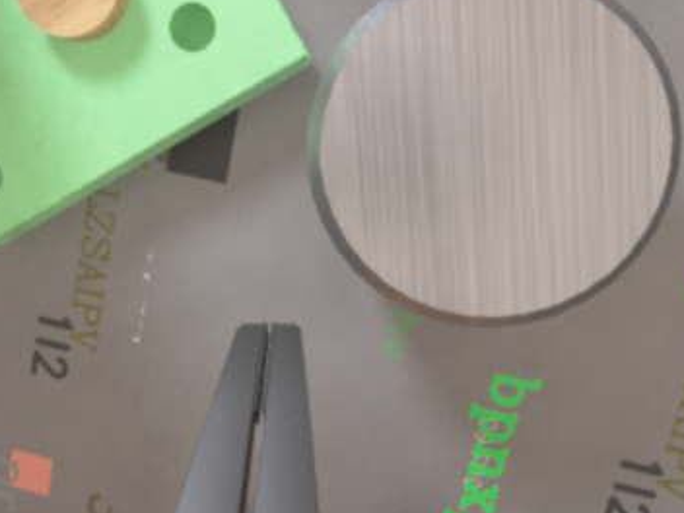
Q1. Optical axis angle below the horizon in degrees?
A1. 77

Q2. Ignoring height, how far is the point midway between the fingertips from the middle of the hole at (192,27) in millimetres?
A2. 80

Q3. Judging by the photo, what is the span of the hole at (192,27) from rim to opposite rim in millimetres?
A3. 13

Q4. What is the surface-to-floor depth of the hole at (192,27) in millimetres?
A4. 10

